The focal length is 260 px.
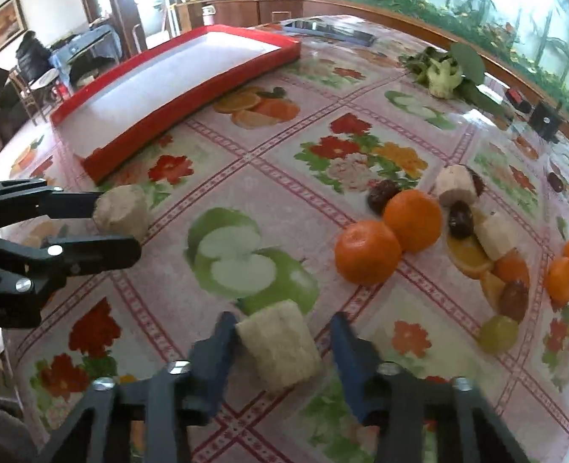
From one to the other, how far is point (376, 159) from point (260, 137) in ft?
0.30

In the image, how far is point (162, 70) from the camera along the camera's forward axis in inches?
11.47

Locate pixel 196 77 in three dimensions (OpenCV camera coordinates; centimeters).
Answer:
(-10.5, -19.0, 26.7)

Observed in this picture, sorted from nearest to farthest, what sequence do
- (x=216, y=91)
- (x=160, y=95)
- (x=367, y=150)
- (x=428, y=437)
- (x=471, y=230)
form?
(x=428, y=437) < (x=471, y=230) < (x=367, y=150) < (x=216, y=91) < (x=160, y=95)

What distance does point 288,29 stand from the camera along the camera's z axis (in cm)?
38.8

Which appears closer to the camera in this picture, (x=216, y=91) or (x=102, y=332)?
(x=102, y=332)

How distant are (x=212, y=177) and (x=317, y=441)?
0.17 metres

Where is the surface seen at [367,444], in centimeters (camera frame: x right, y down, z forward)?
(4.0, 9.9, 8.8)

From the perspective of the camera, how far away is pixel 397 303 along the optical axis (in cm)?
12.8

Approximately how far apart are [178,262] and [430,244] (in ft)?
0.47

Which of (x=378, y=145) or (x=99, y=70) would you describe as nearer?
(x=378, y=145)

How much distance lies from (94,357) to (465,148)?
1.104 feet

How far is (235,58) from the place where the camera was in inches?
11.68

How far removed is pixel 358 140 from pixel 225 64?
0.708 feet

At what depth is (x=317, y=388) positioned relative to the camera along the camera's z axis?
0.10m

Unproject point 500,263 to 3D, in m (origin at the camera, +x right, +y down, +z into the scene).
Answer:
(0.155, 0.019, 0.139)

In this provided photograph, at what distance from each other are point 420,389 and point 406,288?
7.8 cm

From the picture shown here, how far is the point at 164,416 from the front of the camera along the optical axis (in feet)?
0.16

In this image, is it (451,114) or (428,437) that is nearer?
(428,437)

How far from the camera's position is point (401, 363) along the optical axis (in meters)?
0.11

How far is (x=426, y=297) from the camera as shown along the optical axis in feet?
0.42

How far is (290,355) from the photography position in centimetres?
9.6

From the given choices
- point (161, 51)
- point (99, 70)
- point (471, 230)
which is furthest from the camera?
point (99, 70)
